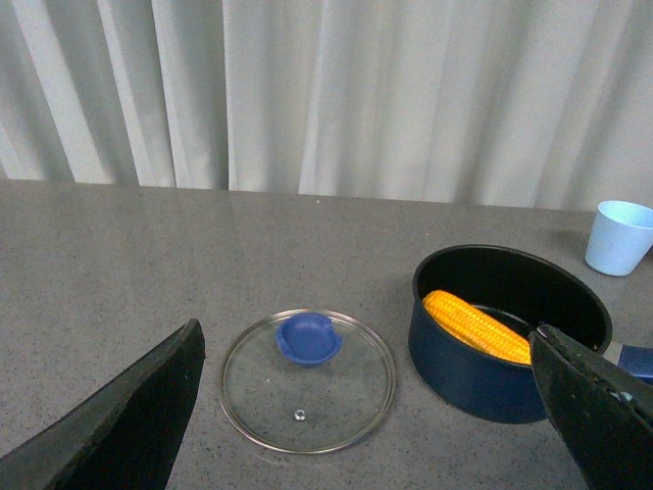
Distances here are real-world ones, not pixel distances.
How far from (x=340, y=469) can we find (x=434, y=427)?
0.297 ft

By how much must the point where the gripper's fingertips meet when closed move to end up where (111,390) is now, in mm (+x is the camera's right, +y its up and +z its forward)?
(-48, -4, -28)

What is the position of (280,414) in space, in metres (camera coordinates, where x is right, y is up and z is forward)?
(-0.040, -0.143, 0.354)

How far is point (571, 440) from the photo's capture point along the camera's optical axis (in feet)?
0.280

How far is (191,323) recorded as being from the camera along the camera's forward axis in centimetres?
9.8

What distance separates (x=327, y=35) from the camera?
0.583 meters

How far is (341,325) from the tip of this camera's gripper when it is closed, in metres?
0.356

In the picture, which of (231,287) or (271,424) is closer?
(271,424)

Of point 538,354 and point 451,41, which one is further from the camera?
point 451,41

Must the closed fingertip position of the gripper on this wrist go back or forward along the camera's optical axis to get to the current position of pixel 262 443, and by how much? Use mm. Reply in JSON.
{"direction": "forward", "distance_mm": 225}

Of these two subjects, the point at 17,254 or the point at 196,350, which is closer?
the point at 196,350

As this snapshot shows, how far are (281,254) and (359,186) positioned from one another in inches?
9.70

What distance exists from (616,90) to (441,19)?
1.003 ft

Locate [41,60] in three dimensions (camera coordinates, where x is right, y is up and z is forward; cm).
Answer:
(-45.0, 30.1, 63.8)

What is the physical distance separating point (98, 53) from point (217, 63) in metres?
0.195

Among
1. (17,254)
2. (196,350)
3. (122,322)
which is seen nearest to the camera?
(196,350)

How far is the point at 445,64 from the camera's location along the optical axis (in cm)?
60.8

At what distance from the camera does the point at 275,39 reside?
0.613m

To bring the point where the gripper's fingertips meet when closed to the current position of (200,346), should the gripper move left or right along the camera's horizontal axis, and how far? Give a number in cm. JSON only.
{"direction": "left", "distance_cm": 4.0}

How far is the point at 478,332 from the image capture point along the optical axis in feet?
1.201

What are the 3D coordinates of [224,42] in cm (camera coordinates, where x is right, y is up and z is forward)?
(-14.6, 30.2, 58.5)

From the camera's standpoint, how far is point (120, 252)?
22.68 inches

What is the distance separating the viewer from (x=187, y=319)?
460 millimetres

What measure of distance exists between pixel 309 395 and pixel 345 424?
4.3 centimetres

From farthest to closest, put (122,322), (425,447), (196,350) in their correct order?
(122,322) → (425,447) → (196,350)

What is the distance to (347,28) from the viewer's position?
23.29 inches
